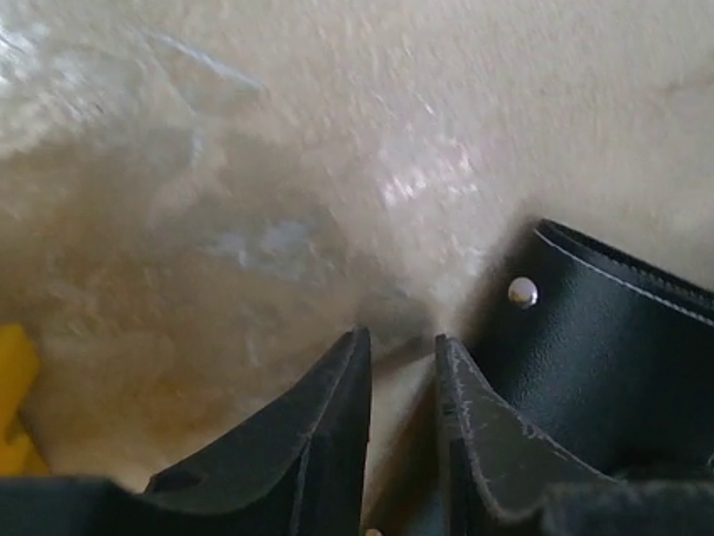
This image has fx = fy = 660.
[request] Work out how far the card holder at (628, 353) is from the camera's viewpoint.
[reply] In camera coordinates, the card holder at (628, 353) has a depth of 14.8 centimetres.
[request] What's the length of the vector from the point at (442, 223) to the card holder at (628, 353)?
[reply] In the real scene, the point at (442, 223) and the card holder at (628, 353) are separated by 5.4 centimetres, point to point.
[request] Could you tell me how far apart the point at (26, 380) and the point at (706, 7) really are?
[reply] The straight-line distance between the point at (26, 380) and the point at (706, 7) is 16.1 centimetres.
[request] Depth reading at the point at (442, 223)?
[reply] The distance from the camera to the point at (442, 223) is 14.4 centimetres.
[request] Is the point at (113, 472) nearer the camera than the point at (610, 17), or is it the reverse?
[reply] Of the point at (610, 17) and the point at (113, 472), the one nearer the lens is the point at (610, 17).
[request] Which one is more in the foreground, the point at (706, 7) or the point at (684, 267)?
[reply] In the comparison between the point at (706, 7) and the point at (684, 267), the closer to the camera is the point at (706, 7).
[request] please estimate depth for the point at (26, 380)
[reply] The camera's distance to the point at (26, 380) comes out to 13.6 centimetres.
